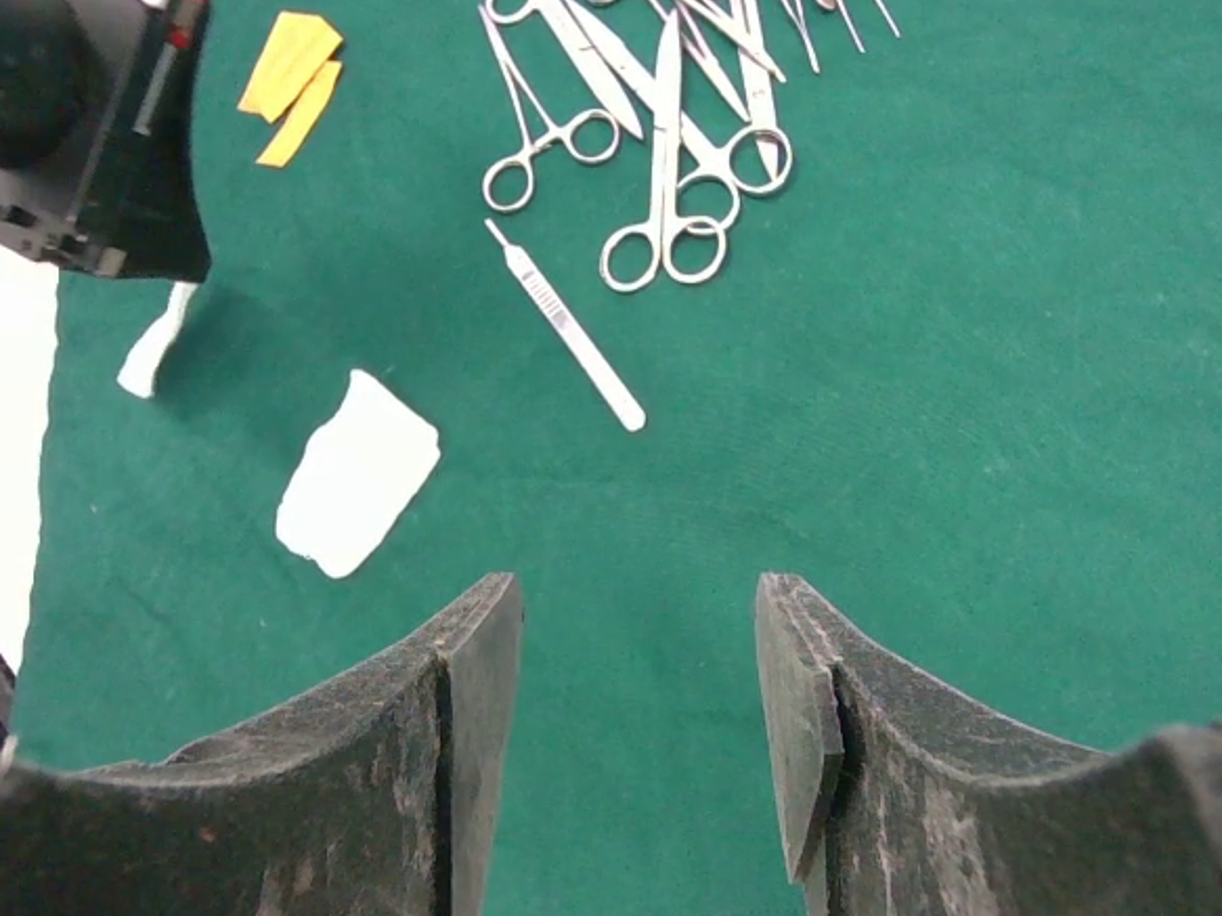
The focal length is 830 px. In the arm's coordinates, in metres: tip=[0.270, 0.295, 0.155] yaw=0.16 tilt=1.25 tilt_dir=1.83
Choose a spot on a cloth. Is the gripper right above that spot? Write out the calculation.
Cloth: pixel (1002, 380)
Spot straight below the gripper: (764, 679)
Gap right in the image ~ 0.087 m
Gap up in the image ~ 0.094 m
Image right, in the arm's axes = (cos(yaw), sin(yaw)) = (cos(0.16), sin(0.16)) = (0.987, 0.159)
Image up, in the arm's axes = (-sin(yaw), cos(yaw)) = (-0.159, 0.987)
Move = gap right * image right + gap up * image up = 0.087 * (0.987, 0.159) + 0.094 * (-0.159, 0.987) = (0.071, 0.107) m
New position = tip + move = (0.270, 0.295) + (0.071, 0.107) = (0.341, 0.402) m
Distance to move = sqrt(0.071**2 + 0.107**2) = 0.128 m
Lined up (within 0.02 m)? 0.128 >= 0.02, so no
